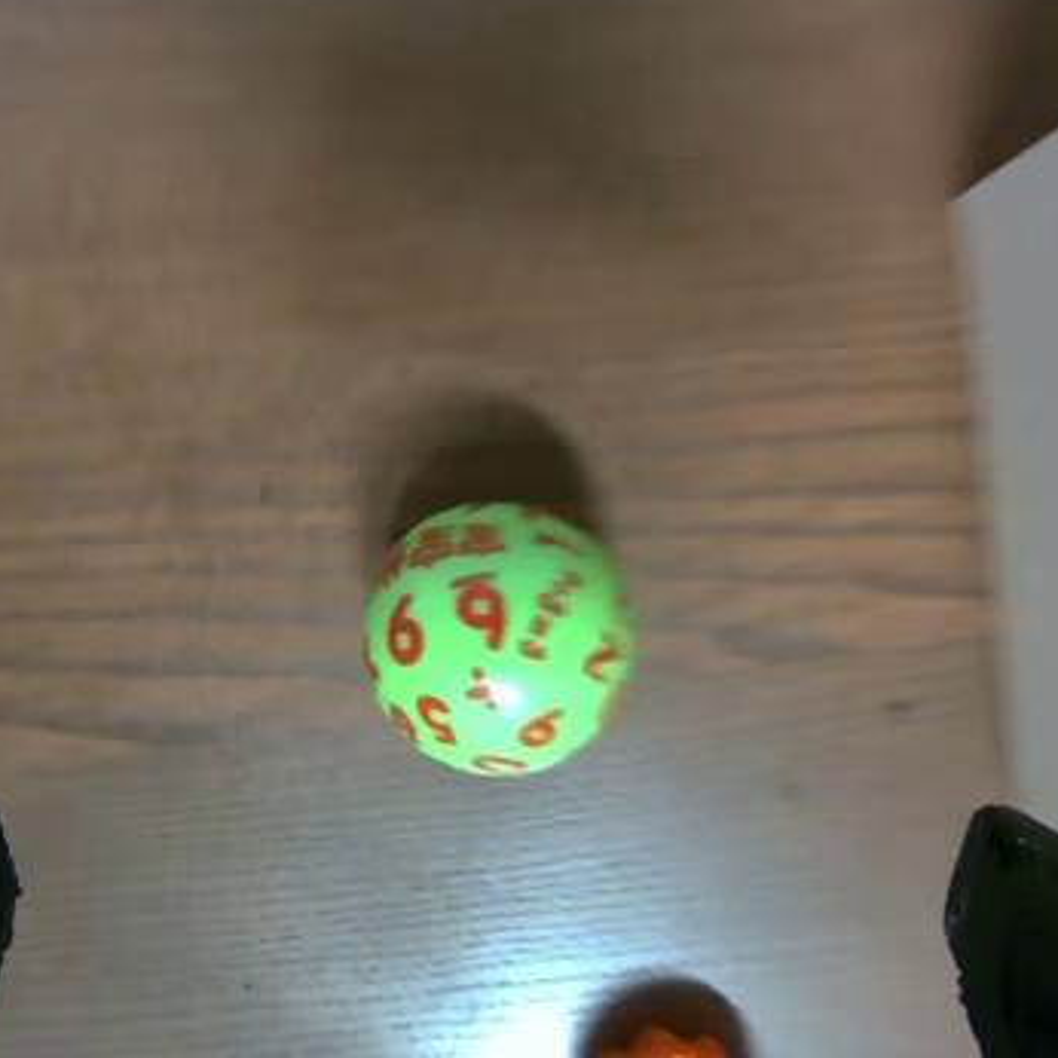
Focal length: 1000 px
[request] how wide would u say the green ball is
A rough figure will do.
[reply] ~6 cm
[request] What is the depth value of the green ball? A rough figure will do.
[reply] ~22 cm
